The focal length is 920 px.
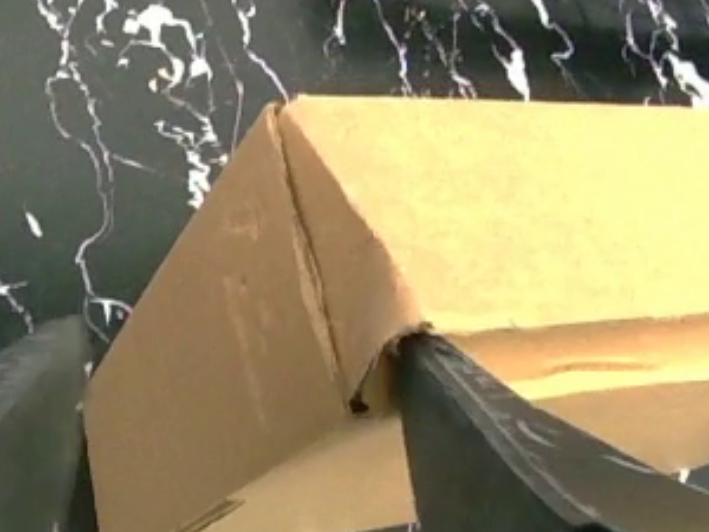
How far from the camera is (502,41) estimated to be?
48.8 centimetres

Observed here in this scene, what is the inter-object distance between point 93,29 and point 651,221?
0.273 m

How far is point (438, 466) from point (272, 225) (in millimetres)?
65

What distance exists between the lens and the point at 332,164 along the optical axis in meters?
0.156

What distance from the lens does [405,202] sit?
156 mm

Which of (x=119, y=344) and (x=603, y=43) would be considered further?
(x=603, y=43)

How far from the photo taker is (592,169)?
0.184 meters

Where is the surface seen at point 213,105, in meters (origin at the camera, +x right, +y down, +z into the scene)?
(-0.060, -0.069, 0.388)

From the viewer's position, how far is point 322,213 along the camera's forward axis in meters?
0.157

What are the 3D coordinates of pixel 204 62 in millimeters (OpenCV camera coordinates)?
(-66, -89, 396)

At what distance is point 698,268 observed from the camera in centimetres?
17.7

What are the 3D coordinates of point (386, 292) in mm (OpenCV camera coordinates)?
(5, 4, 145)

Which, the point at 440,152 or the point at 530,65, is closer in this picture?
the point at 440,152

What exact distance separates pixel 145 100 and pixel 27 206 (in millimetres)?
72

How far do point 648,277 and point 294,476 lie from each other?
0.259 ft

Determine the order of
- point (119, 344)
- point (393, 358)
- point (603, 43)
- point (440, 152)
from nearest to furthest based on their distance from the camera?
point (393, 358) → point (440, 152) → point (119, 344) → point (603, 43)

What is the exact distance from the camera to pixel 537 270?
0.158 metres

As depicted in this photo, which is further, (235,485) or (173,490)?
(173,490)

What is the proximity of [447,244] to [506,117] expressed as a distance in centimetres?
4.3

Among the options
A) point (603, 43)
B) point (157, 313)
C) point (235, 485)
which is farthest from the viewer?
point (603, 43)

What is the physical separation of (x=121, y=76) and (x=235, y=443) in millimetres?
227

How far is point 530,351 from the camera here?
6.17 inches

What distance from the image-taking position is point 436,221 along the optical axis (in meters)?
0.156
